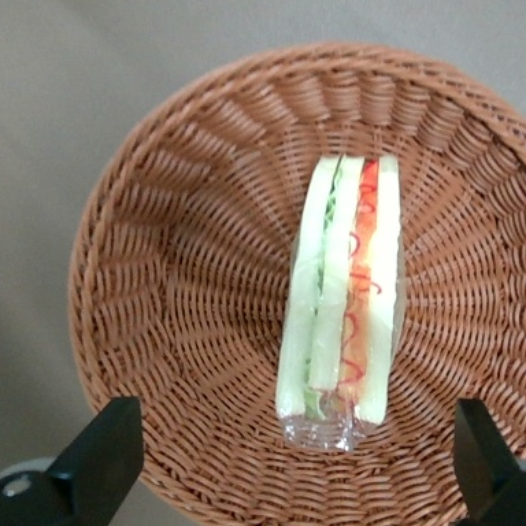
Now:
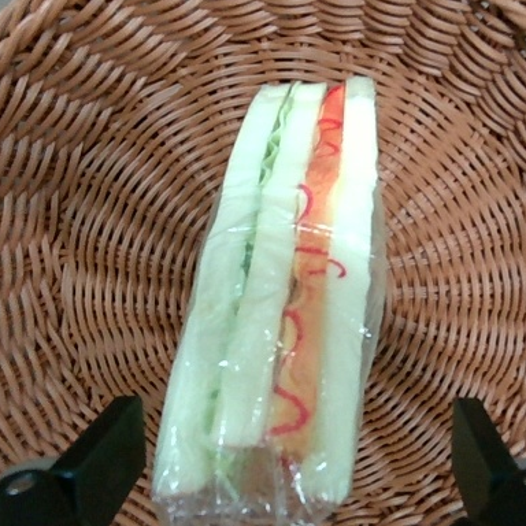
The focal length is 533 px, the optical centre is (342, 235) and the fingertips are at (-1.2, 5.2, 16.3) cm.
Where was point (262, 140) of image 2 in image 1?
[323, 199]
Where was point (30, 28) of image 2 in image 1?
[175, 122]
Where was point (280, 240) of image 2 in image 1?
[340, 269]
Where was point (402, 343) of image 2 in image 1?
[409, 337]
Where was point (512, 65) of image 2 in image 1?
[491, 152]
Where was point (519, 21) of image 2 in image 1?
[495, 130]
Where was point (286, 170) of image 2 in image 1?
[341, 222]
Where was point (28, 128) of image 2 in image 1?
[159, 182]
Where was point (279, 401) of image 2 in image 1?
[345, 366]
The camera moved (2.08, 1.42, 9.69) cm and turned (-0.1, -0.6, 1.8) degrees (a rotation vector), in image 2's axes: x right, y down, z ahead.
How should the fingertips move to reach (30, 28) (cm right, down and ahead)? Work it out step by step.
In image 1: (175, 122)
Lens distortion: small
With the camera's turn undone = (175, 122) rotated by (0.1, 0.6, -1.8) degrees = (178, 127)
Shift in x = 178 - 30 = 148 px
Pixels from centre = 178 - 342 = -164 px
Depth = (focal length · move right - pixels from centre · move ahead) / shift = (533 · 2.08 - (-164) · 9.69) / 148 = (1108.64 - (-1589.16)) / 148 = 2697.8 / 148 = 18.2 cm
Right of the camera = (x - centre x) · depth / focal length = (30 - 342) · 18.2 / 533 = -10.7 cm
Down from the camera = (y - centre y) · depth / focal length = (28 - 235) · 18.2 / 533 = -7.1 cm
Offset = (right, down, depth) - fingertips = (-10.7, -7.1, 18.2) - (-1.2, 5.2, 16.3) = (-9.5, -12.3, 1.9) cm
Is that point where the fingertips would close? no
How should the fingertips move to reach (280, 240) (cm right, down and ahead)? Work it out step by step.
In image 1: (340, 269)
Lens distortion: small
With the camera's turn undone = (340, 269) rotated by (0.1, 0.6, -1.8) degrees = (347, 268)
Shift in x = 347 - 280 = 67 px
Pixels from centre = 347 - 342 = 5 px
Depth = (focal length · move right - pixels from centre · move ahead) / shift = (533 · 2.08 - 5 · 9.69) / 67 = (1108.64 - 48.45) / 67 = 1060.19 / 67 = 15.8 cm
Right of the camera = (x - centre x) · depth / focal length = (280 - 342) · 15.8 / 533 = -1.8 cm
Down from the camera = (y - centre y) · depth / focal length = (240 - 235) · 15.8 / 533 = 0.1 cm
Offset = (right, down, depth) - fingertips = (-1.8, 0.1, 15.8) - (-1.2, 5.2, 16.3) = (-0.6, -5.1, -0.5) cm
Is that point where the fingertips would close? no
